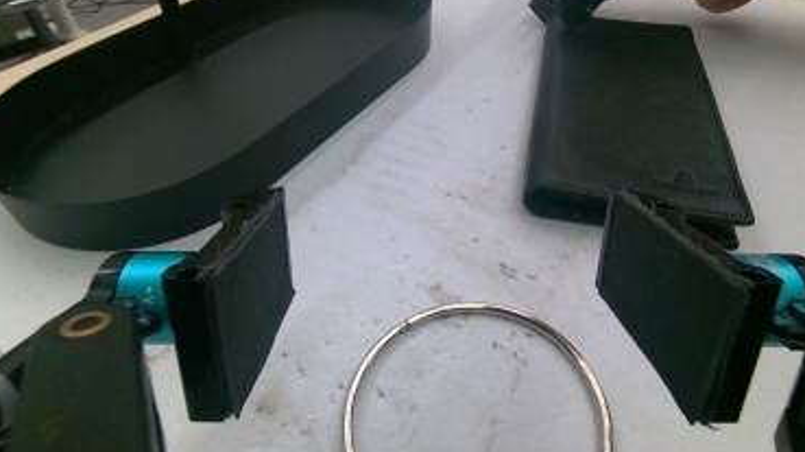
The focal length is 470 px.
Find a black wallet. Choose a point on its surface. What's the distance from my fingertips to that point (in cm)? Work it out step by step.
Where the fingertips would meet: pixel (446, 240), depth ~ 11.2 cm
Black wallet: pixel (629, 134), depth ~ 23.9 cm
Ahead = object depth - fingertip depth = 23.9 - 11.2 = 12.7 cm
Right of the fingertips ~ 10.5 cm
Down from the fingertips ~ -4.6 cm
Total distance = sqrt(ahead**2 + right**2 + down**2) = sqrt(12.7**2 + 10.5**2 + (-4.6)**2) = 17.1 cm
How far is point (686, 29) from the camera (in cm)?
32.2
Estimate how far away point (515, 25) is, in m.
0.362
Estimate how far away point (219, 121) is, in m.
0.276
